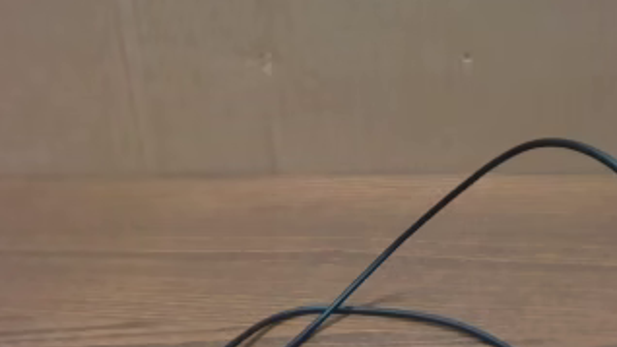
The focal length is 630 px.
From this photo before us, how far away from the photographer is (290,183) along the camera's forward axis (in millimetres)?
631

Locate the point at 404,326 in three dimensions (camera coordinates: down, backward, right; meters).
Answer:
(0.100, -0.406, 0.063)

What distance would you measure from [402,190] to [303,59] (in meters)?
0.157

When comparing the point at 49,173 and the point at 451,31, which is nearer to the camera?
the point at 451,31

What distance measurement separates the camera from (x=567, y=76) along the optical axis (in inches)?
22.09

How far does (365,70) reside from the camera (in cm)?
59.8

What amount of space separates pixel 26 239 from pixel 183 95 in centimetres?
20.2

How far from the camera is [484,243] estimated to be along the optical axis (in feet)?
1.611

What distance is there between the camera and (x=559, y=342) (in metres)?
0.374

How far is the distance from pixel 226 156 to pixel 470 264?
0.983 feet

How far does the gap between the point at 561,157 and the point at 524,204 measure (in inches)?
3.57

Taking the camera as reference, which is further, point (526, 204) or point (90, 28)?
point (90, 28)

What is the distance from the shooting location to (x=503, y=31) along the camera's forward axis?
1.834 feet

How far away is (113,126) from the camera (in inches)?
26.68

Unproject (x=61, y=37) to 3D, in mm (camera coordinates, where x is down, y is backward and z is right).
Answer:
(-137, -649, -250)

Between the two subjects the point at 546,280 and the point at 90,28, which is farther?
the point at 90,28

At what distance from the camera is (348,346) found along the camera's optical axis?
1.288 ft

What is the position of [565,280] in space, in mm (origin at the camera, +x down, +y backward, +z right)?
(75, -433, 181)

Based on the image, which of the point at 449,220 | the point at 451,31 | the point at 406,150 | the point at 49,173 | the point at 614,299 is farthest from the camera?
the point at 49,173

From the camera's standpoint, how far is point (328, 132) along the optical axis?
629 mm

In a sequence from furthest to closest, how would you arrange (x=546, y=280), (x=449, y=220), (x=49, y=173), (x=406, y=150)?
(x=49, y=173) → (x=406, y=150) → (x=449, y=220) → (x=546, y=280)

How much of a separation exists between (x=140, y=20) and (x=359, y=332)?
0.389 m

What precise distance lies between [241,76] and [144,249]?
197 mm
